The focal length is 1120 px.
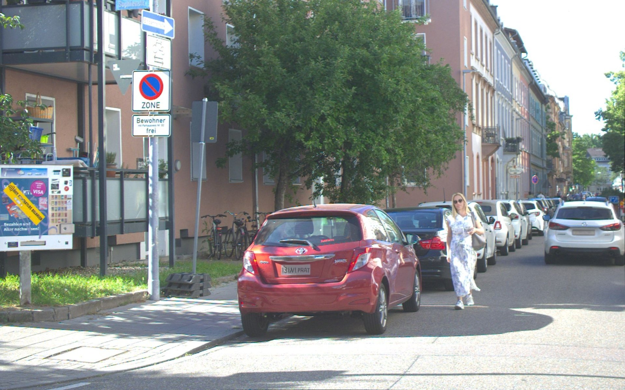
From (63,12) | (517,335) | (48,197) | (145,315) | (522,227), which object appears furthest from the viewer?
(522,227)

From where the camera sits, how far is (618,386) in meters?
9.11

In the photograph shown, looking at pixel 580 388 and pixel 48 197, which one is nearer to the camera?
pixel 580 388

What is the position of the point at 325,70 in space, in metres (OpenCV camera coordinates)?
(0.33, -2.63, 24.47)

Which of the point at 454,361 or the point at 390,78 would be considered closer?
the point at 454,361

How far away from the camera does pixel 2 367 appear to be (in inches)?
418

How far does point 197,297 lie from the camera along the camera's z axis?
16477mm

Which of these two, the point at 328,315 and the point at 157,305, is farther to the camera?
the point at 157,305

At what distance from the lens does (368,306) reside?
1235 cm

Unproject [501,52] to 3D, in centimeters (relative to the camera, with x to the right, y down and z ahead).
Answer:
(1153, -832, 6718)

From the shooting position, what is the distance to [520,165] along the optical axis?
247 feet

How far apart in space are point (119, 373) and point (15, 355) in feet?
4.27

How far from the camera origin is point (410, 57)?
1028 inches

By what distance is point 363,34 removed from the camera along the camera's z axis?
2596 cm

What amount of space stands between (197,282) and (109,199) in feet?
8.51

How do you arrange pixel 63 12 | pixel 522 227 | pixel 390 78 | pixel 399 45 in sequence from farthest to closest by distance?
pixel 522 227, pixel 399 45, pixel 390 78, pixel 63 12

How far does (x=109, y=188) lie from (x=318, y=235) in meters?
6.37

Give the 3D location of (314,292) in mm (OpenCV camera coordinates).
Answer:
(52, 1129, 12424)

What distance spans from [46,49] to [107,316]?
559 cm

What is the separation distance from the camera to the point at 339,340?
41.0 feet

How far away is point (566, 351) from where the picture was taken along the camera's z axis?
11043 mm

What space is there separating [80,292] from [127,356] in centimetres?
388

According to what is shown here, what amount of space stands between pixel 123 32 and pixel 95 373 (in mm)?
9447
